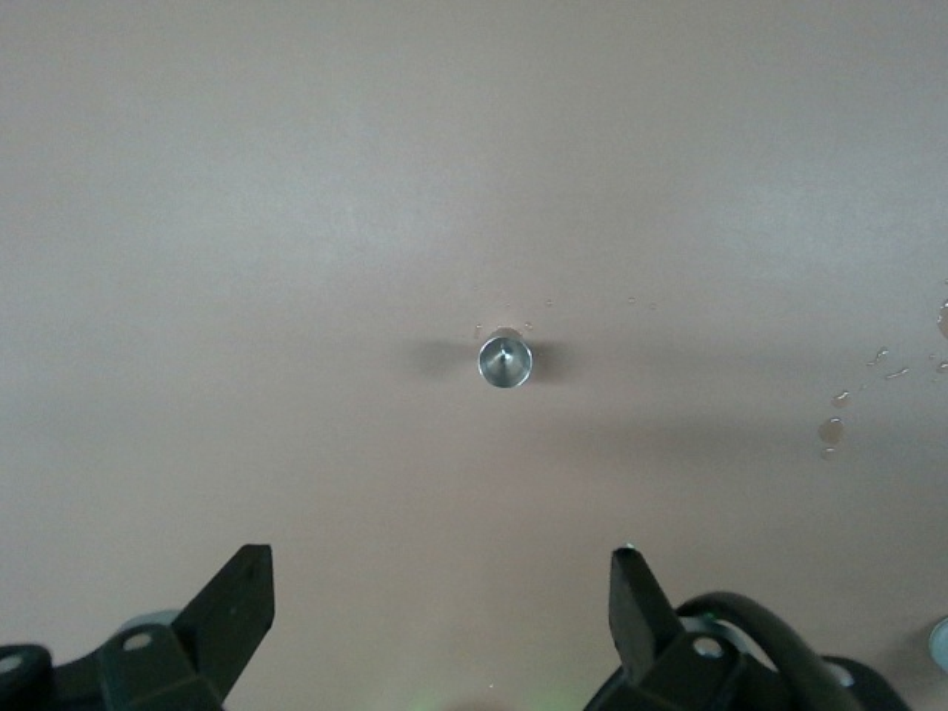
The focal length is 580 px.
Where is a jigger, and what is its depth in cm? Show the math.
Location: (502, 360)
Edge pixels: (505, 328), (505, 387)
Size in the image = 387 − 328 = 59 px
Real size ≈ 6.4 cm
Distance from the camera = focal length × real size ÷ size in the image = 580 × 6.4 ÷ 59 = 62.9 cm
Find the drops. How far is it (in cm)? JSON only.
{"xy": [831, 433], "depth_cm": 62.8}
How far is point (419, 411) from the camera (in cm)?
64.4
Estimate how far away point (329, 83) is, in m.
0.596
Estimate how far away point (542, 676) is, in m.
0.688
